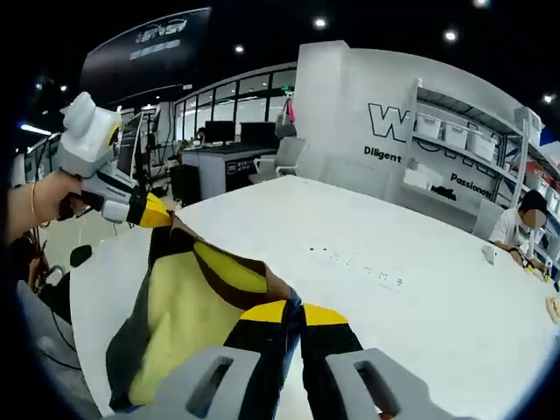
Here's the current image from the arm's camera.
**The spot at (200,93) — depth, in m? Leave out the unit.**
4.05

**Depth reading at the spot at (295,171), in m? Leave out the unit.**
2.08

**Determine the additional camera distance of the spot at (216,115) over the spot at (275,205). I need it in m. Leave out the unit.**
3.35

